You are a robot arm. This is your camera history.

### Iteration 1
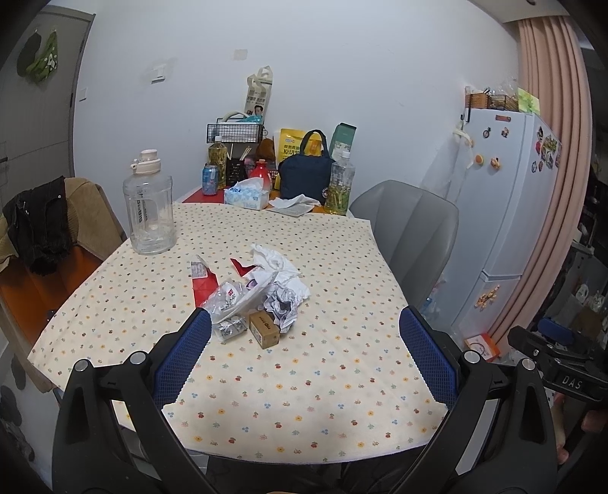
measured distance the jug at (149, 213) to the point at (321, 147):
31.2 inches
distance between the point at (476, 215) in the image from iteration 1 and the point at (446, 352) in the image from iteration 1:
50.9 inches

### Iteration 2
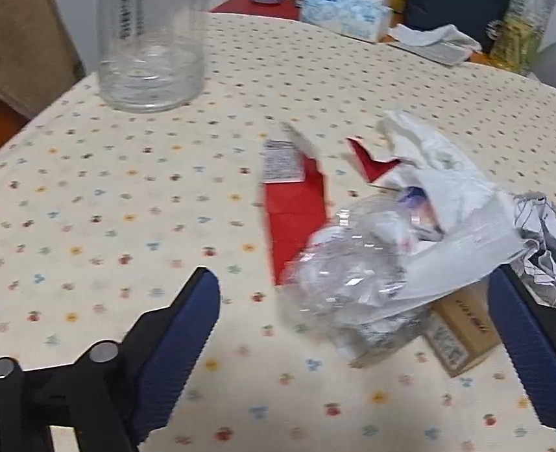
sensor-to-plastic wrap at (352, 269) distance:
7.9 inches

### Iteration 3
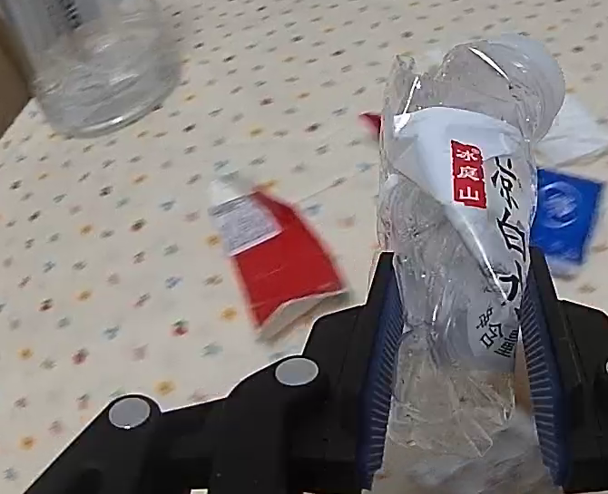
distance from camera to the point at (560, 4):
15.5 inches

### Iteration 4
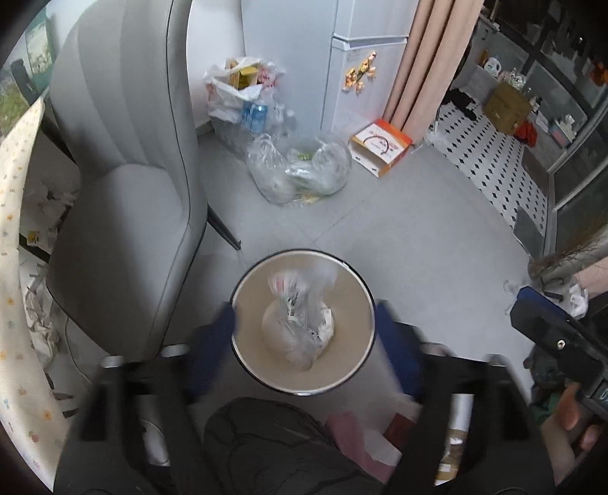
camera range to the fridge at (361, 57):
22.0 inches
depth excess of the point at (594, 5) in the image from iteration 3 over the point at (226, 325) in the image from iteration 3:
4.7 inches

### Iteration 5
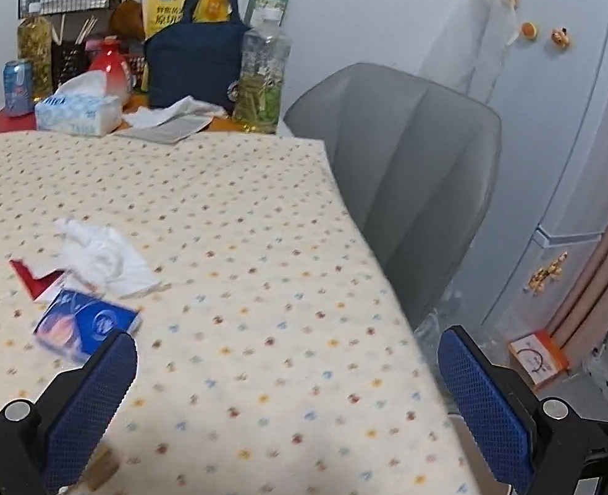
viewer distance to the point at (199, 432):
8.8 inches

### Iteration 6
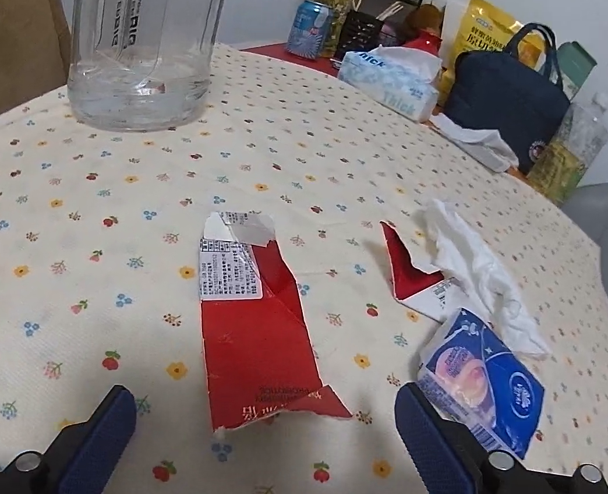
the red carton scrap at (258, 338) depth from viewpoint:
5.7 inches
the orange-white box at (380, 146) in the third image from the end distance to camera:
37.0 inches
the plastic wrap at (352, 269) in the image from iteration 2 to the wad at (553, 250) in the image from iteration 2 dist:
4.7 inches
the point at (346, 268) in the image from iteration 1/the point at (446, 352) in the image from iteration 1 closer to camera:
the point at (446, 352) in the image from iteration 1
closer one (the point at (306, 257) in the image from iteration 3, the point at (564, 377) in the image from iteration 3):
the point at (564, 377) in the image from iteration 3
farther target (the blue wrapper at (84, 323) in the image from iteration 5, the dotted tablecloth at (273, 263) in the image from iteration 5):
the dotted tablecloth
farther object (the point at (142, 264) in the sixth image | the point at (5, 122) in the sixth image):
the point at (5, 122) in the sixth image
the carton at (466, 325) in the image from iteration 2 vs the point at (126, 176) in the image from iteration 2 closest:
the carton at (466, 325) in the image from iteration 2
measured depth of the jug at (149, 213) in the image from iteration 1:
16.7 inches
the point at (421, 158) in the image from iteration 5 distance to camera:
27.8 inches
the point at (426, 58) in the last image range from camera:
18.0 inches
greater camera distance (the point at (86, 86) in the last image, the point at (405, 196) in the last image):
the point at (405, 196) in the last image
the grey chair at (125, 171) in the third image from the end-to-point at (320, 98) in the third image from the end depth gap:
11.3 inches
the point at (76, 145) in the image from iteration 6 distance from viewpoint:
8.1 inches
